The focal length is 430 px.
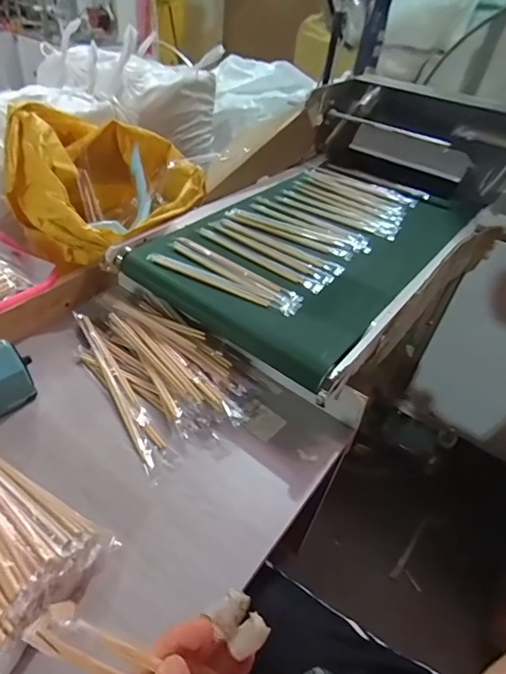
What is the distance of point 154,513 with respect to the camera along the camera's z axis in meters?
0.49

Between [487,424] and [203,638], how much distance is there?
978 mm

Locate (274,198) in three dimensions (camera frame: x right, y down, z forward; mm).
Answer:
(40, -282, 879)

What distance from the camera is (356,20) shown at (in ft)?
4.47

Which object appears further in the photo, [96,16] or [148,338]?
[96,16]

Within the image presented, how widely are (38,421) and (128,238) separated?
0.32 meters

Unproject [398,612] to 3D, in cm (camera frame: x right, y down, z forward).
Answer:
(28.3, 54.5, 89.8)

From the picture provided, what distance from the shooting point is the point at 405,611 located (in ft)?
2.95

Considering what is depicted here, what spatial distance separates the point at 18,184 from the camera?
737mm

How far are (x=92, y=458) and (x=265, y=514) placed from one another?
0.23 meters

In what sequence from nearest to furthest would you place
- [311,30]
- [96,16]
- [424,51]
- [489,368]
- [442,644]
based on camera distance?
[442,644]
[489,368]
[96,16]
[424,51]
[311,30]

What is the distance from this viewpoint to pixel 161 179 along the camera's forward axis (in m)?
0.96

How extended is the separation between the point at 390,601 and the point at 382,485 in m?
0.25

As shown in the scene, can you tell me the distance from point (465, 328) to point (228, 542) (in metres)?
0.72

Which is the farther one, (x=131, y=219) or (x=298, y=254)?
(x=131, y=219)

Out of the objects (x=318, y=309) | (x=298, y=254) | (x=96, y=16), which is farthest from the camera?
(x=96, y=16)

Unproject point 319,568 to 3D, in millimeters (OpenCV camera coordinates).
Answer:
(137, 492, 946)

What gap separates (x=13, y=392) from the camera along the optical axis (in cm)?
55.2

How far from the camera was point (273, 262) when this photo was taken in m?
0.71

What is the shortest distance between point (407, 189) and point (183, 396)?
709mm

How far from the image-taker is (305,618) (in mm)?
482

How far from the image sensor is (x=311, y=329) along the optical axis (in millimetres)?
604
